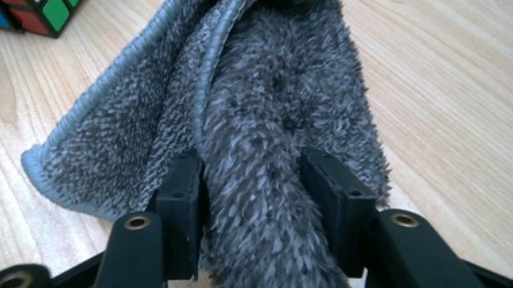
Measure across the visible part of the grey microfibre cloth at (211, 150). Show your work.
True span: about 13.0 cm
Edges: (30, 150), (380, 150)
Span in pixels = 380 - 30 = 350 px
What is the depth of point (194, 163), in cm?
8.7
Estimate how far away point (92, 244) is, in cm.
11.2
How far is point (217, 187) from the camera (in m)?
0.08
